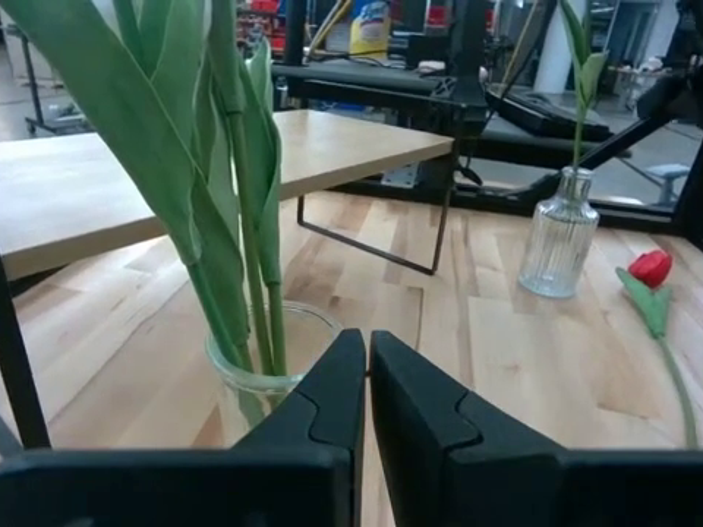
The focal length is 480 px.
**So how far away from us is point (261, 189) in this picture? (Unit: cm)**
16.2cm

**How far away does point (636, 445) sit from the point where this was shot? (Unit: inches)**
13.0in

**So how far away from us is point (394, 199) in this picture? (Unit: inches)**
30.8in

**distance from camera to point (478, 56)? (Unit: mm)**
644mm

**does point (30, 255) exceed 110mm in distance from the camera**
yep

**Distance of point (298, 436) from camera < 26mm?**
nope

